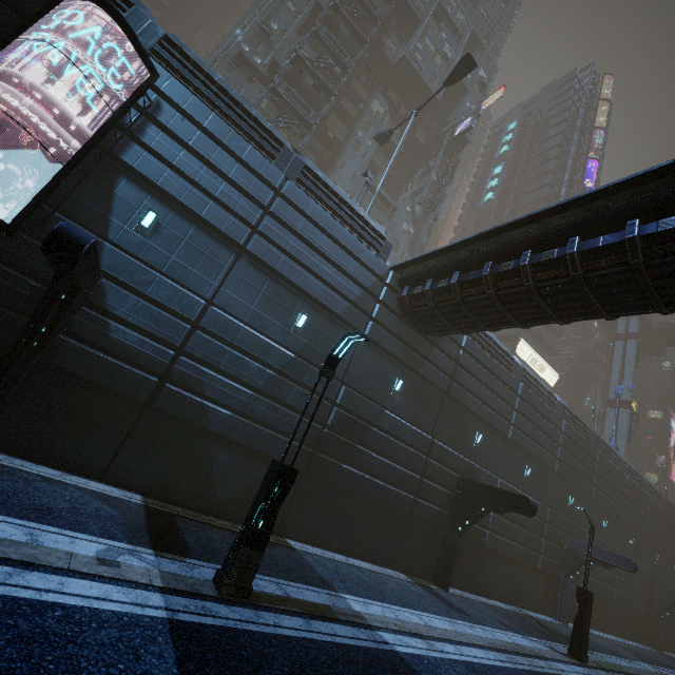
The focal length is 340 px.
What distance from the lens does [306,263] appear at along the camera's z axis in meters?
13.3

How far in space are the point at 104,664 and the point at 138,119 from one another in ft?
41.9

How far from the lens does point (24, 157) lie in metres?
9.05

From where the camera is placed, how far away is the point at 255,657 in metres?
4.96

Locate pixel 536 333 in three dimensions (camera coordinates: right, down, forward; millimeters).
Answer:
(27134, -504, 46062)

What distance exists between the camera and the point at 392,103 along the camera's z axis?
37.7m

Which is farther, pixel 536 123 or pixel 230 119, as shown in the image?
pixel 536 123

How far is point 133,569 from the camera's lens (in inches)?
228

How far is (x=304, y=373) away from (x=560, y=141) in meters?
64.6

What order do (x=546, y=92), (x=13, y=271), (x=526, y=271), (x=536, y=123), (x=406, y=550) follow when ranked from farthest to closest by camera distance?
(x=546, y=92) > (x=536, y=123) > (x=406, y=550) > (x=526, y=271) > (x=13, y=271)

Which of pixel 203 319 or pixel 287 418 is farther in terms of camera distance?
pixel 287 418

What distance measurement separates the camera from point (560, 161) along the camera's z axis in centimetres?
5206

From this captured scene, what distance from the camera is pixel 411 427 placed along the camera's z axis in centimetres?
1570

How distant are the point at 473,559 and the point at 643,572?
24461mm

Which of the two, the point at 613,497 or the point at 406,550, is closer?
the point at 406,550

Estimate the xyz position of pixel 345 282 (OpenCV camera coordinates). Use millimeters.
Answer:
(335, -2342, 14273)

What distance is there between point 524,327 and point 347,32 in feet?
117

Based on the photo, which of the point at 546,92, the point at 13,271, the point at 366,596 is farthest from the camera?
the point at 546,92

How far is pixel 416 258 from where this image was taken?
14.8m

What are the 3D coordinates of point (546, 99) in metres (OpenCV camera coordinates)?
(39.18, -44.51, 63.16)

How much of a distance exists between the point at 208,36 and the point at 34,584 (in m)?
79.4

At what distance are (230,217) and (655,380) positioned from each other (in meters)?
98.7

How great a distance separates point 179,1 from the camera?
54.8m
